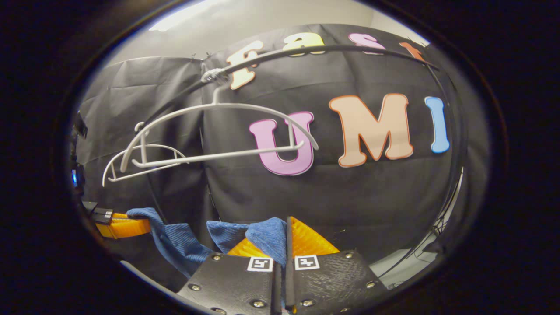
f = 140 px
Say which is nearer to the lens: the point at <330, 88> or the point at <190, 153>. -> The point at <330, 88>
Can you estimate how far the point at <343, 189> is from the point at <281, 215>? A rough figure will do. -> 33cm
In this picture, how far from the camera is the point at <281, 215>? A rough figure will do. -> 64cm
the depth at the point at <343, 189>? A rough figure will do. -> 54cm
